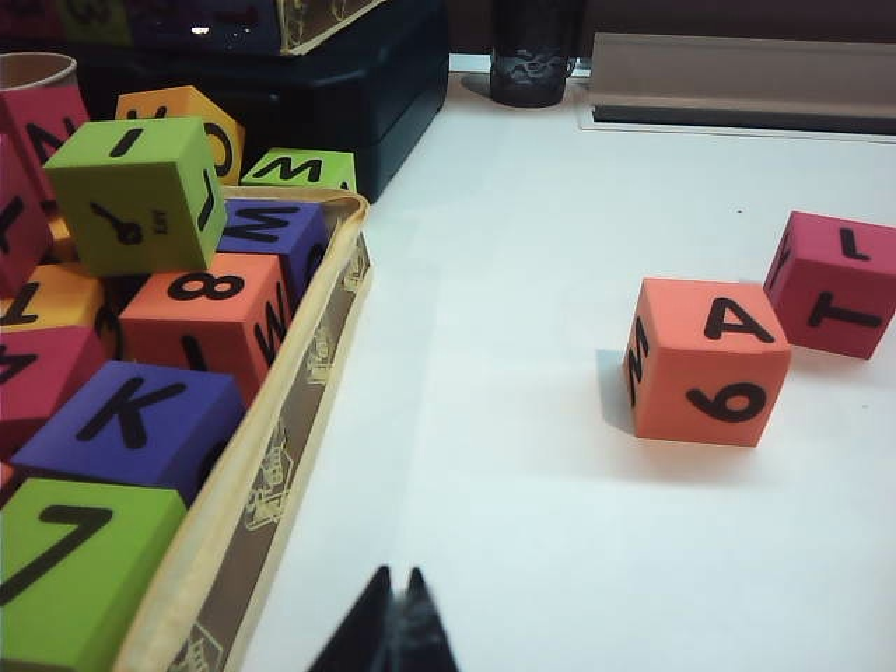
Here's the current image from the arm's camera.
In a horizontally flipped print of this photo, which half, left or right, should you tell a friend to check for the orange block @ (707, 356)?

left

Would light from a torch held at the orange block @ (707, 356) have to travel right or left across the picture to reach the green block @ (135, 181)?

left

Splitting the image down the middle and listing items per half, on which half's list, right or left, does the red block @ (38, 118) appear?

left

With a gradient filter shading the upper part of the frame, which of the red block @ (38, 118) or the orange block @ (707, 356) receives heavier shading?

the red block

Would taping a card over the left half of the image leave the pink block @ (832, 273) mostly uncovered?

yes

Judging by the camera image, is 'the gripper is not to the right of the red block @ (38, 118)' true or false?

false

